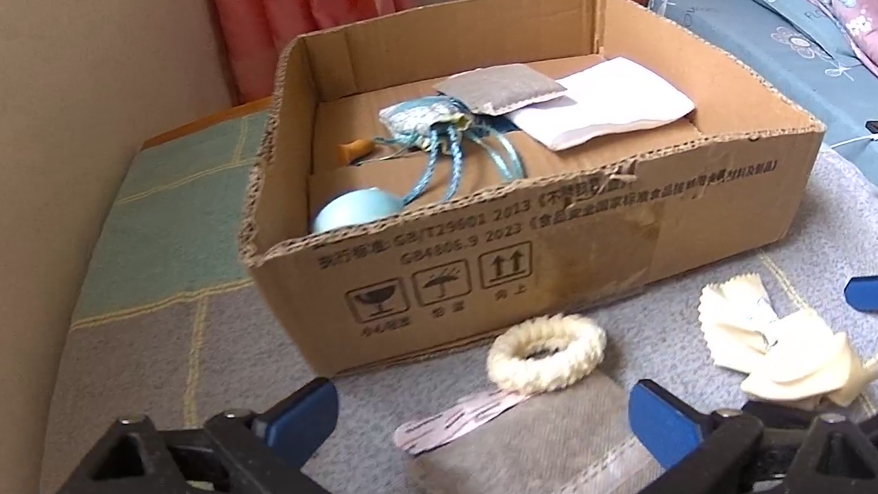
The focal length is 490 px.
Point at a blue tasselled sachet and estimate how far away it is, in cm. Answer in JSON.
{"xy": [427, 122], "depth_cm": 25.5}
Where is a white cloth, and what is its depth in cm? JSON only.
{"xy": [616, 106], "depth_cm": 28.8}
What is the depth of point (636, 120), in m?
0.268
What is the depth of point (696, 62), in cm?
26.2
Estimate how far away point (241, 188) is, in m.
0.299
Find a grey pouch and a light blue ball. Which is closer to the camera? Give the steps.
Grey pouch: pixel (505, 90), depth ≈ 29.1 cm
Light blue ball: pixel (355, 210), depth ≈ 18.4 cm
Comparison: 18.4 < 29.1
Answer: light blue ball
